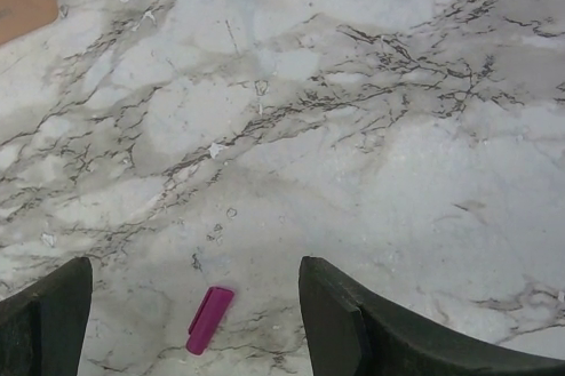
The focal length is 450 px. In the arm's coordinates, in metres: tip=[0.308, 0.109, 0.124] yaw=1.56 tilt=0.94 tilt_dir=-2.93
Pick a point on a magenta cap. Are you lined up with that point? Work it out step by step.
Magenta cap: at (217, 300)
Going straight down, the gripper lands at: (255, 248)
Error right in the picture ≈ -0.020 m
Error up in the picture ≈ -0.028 m
Picture right, in the arm's axes = (cos(yaw), sin(yaw)) = (cos(1.56), sin(1.56)) = (0.011, 1.000)
Picture up, in the arm's axes = (-sin(yaw), cos(yaw)) = (-1.000, 0.011)
Move = error right · picture right + error up · picture up = -0.020 · (0.011, 1.000) + (-0.028) · (-1.000, 0.011) = (0.028, -0.020) m
Goal = tip + move = (0.308, 0.109) + (0.028, -0.020) = (0.336, 0.089) m
Distance to move = √(0.028² + (-0.020)²) = 0.034 m
Lined up (within 0.02 m)? 0.034 ≥ 0.02, so no
